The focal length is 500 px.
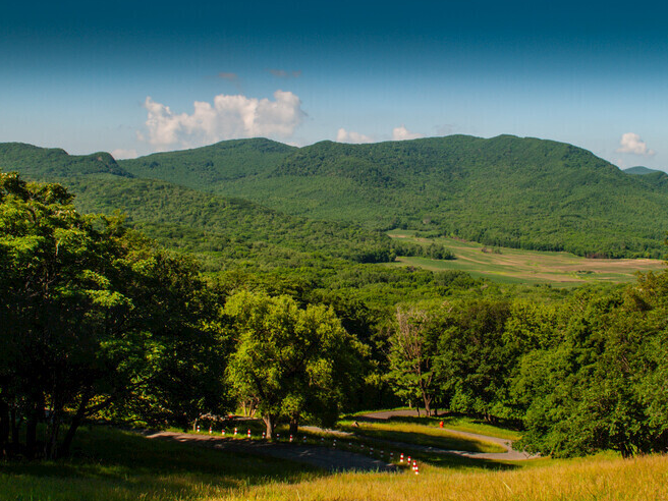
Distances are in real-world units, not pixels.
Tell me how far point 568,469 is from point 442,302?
195ft

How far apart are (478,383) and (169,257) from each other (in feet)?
132

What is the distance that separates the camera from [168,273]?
74.9 feet

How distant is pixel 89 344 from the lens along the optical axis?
16.1m

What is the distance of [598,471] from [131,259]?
22333 mm

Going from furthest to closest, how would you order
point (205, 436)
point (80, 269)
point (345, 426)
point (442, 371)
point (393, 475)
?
point (442, 371)
point (345, 426)
point (205, 436)
point (80, 269)
point (393, 475)

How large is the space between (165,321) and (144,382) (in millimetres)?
2388

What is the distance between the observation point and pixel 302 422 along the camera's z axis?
119 ft

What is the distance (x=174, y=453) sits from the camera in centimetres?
2264

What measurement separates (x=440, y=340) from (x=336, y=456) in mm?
31731

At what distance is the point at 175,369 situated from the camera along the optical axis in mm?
19399

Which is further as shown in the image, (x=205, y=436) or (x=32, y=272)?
(x=205, y=436)

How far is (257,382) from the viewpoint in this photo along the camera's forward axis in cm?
3167

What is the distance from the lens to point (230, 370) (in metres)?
30.6

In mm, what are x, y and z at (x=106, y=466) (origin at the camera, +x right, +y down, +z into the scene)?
(-7778, 7436, 17182)

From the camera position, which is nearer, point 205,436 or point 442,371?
point 205,436

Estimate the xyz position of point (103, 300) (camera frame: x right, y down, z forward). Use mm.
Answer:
(-7421, 1652, 16366)

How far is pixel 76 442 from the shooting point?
22827mm

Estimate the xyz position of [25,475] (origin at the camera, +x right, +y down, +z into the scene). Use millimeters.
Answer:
(-8108, 5940, 13286)

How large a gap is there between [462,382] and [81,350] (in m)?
45.8

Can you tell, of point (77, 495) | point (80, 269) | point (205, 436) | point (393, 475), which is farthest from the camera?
point (205, 436)

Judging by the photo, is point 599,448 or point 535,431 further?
point 535,431

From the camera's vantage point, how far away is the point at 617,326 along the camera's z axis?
92.1ft
